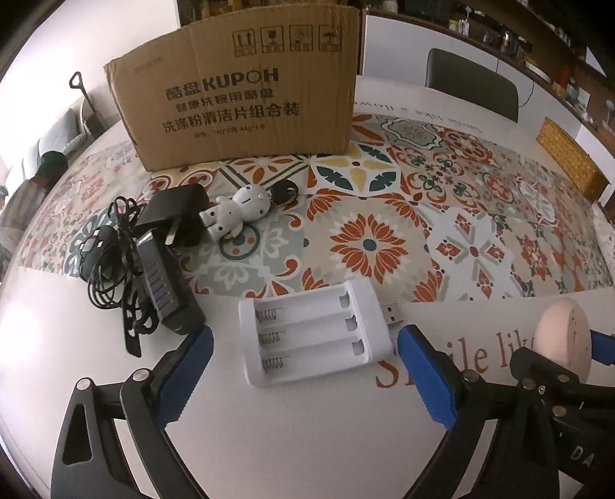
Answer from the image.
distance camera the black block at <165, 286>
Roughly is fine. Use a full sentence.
The camera is separated from the black block at <165, 286> by 11 centimetres.
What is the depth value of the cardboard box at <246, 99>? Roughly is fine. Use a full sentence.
In camera coordinates, the cardboard box at <246, 99> has a depth of 16 centimetres.
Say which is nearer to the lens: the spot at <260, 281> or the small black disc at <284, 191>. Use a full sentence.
Looking at the spot at <260, 281> and the small black disc at <284, 191>, the camera sits closer to the spot at <260, 281>.
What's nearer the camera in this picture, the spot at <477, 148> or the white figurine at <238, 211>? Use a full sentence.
Of the spot at <477, 148> and the white figurine at <238, 211>, the shallower in depth is the white figurine at <238, 211>.
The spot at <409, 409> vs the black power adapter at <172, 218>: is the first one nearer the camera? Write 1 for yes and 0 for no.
1
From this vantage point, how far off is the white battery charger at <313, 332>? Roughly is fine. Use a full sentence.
The z-distance from the camera to the white battery charger at <313, 332> is 12 centimetres.
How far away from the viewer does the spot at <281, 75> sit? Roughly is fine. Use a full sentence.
The z-distance from the camera to the spot at <281, 75> is 14 centimetres.
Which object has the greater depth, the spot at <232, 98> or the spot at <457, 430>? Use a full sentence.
Comparing how far the spot at <232, 98> and the spot at <457, 430> are from the camera, the farther is the spot at <232, 98>.
